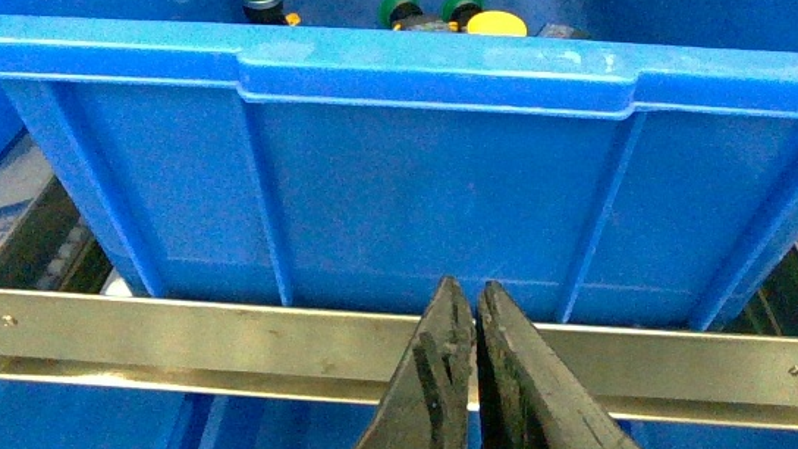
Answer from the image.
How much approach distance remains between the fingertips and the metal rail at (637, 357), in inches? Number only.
4.4
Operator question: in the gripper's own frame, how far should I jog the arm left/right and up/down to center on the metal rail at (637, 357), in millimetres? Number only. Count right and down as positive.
(+95, +140)
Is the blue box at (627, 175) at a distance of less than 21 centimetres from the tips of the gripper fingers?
Yes.
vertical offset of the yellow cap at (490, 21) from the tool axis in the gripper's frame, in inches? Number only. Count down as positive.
+1.8
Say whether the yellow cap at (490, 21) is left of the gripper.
No.
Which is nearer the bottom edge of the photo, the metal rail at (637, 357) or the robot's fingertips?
The metal rail at (637, 357).
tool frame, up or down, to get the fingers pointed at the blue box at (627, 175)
down
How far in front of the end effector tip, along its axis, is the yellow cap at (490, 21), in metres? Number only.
0.325
